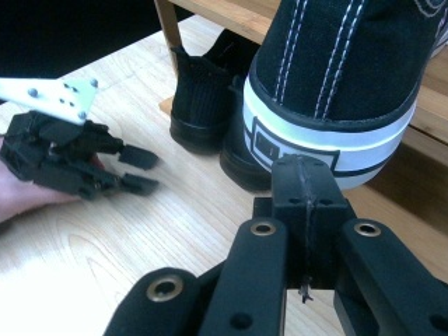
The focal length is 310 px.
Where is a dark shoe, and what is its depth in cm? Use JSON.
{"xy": [205, 97], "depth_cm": 32.9}
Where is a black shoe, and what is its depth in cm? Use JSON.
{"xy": [244, 170], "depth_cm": 32.7}
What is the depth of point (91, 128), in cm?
31.7
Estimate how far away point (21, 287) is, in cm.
29.1
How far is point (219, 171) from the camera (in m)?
0.378
